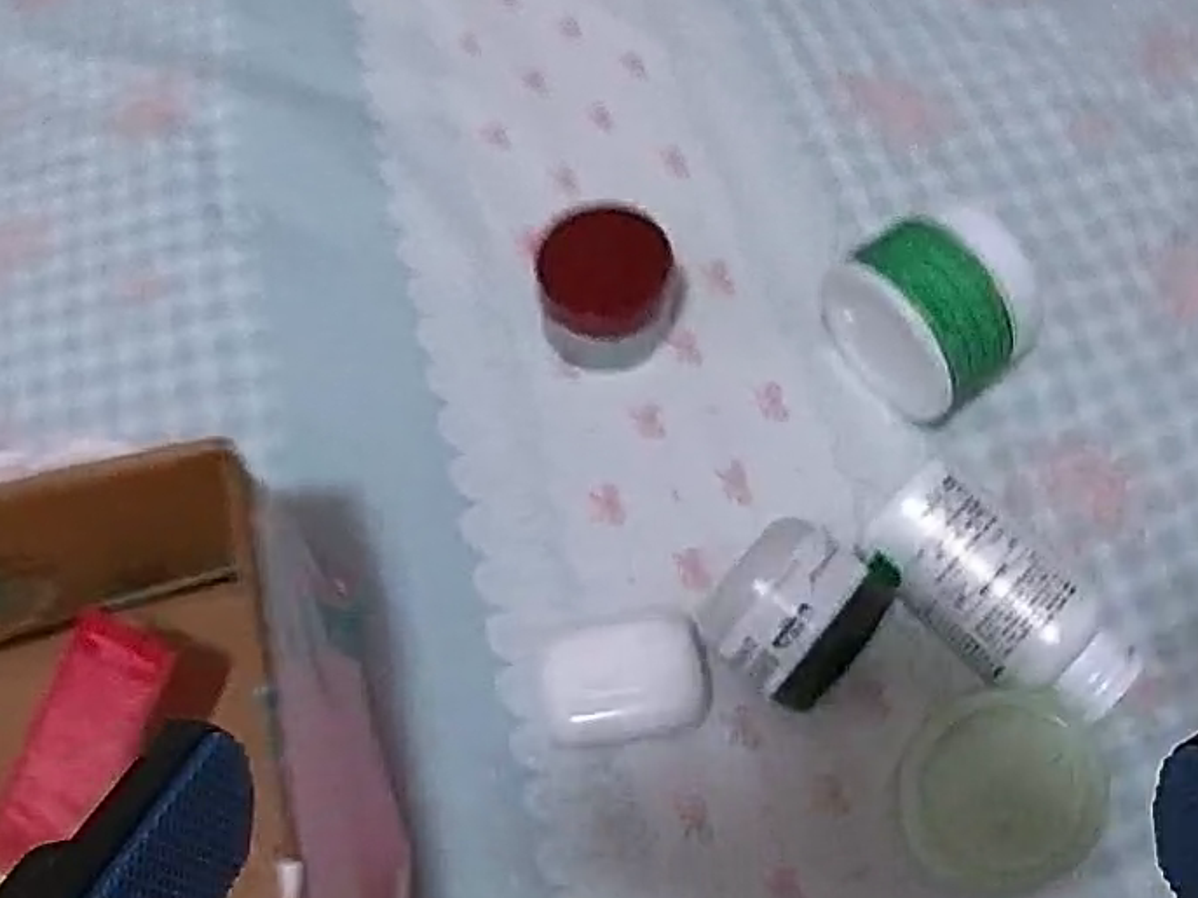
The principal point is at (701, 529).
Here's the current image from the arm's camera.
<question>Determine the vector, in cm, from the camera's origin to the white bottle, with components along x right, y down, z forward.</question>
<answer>(9.3, 4.7, 32.5)</answer>
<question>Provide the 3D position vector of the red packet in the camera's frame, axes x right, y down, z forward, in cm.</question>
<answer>(-19.6, 9.5, 28.8)</answer>
